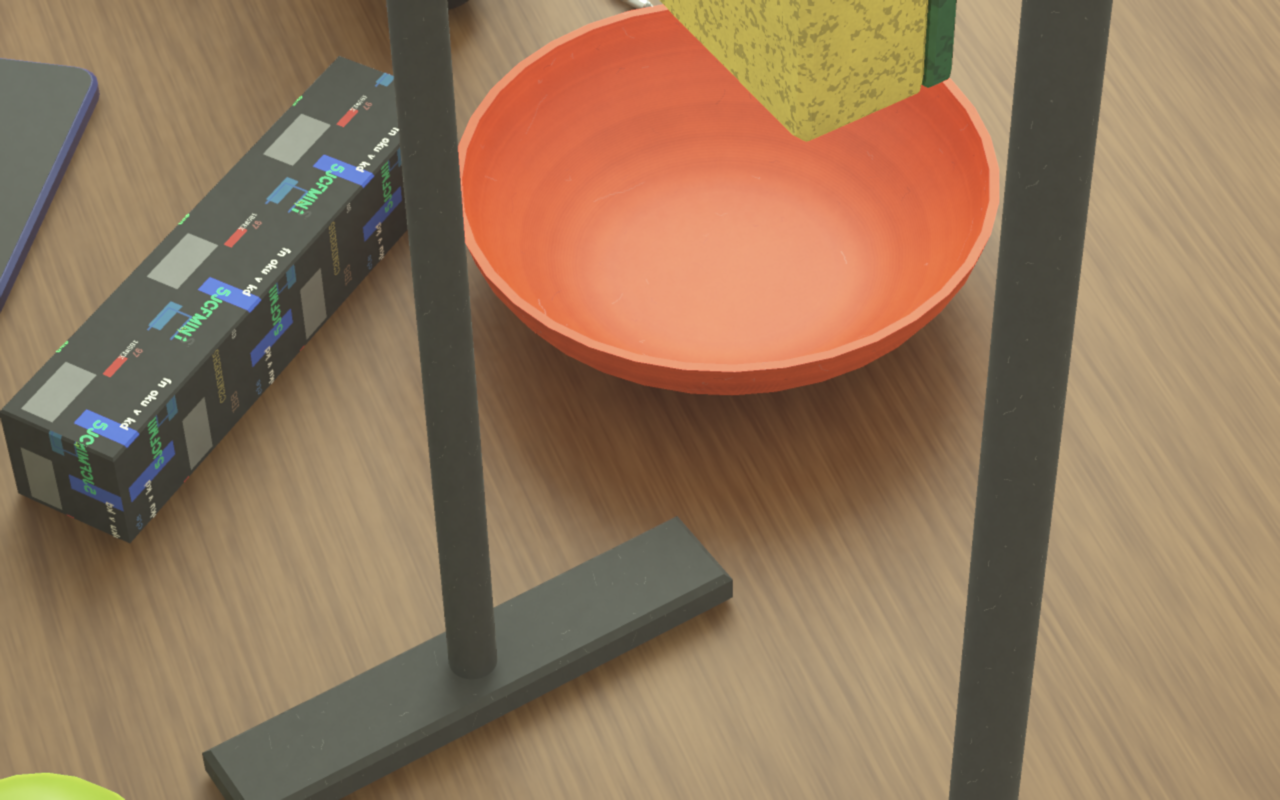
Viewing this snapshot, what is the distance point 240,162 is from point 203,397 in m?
0.092

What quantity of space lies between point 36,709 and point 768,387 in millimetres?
236

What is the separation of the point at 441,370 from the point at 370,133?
0.231 m

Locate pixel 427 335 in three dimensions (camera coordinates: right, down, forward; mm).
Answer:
(-54, -16, 813)

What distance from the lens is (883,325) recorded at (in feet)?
3.305

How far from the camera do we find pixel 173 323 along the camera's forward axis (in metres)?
0.977

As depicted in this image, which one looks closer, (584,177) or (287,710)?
(287,710)

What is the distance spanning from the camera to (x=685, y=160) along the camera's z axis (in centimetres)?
107.2

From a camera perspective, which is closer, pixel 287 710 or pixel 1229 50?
pixel 287 710

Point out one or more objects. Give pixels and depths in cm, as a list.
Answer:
- box (214, 310): 98.0 cm

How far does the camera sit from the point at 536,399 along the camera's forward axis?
3.298ft

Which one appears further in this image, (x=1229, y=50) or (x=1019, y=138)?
(x=1229, y=50)

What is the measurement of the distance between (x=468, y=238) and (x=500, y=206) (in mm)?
43

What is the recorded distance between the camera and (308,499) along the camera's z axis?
97.8 cm

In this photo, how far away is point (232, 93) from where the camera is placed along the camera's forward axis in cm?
110.7

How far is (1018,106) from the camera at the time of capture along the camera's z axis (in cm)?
51.2

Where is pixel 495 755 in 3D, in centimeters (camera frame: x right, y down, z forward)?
(-4.1, 10.1, 91.0)

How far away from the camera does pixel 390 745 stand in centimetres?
89.8
